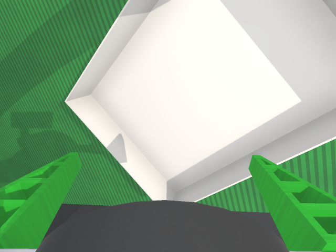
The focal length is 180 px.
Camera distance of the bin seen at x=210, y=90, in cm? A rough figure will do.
25 cm
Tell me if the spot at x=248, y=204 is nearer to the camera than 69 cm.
yes
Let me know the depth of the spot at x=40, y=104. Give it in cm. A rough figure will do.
39 cm
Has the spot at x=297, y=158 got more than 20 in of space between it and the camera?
no
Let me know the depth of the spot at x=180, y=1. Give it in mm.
226 mm
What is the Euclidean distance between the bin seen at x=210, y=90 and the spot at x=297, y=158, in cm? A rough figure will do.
15 cm
